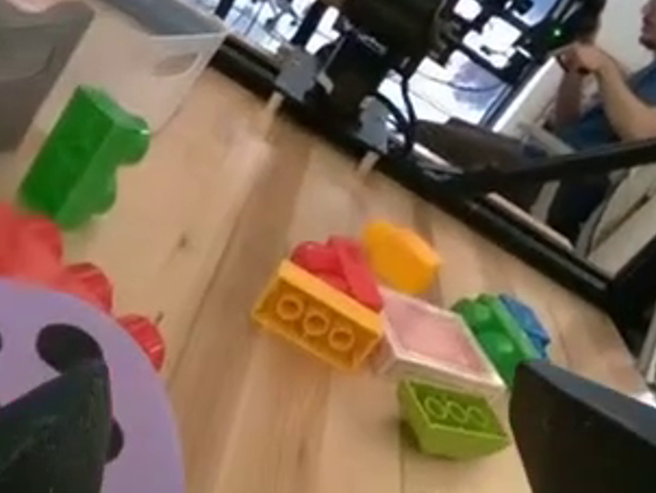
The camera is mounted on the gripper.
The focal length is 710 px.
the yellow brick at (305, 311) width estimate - 3.7 cm
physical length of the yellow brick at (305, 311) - 6.5 cm
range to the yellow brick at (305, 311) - 37.1 cm
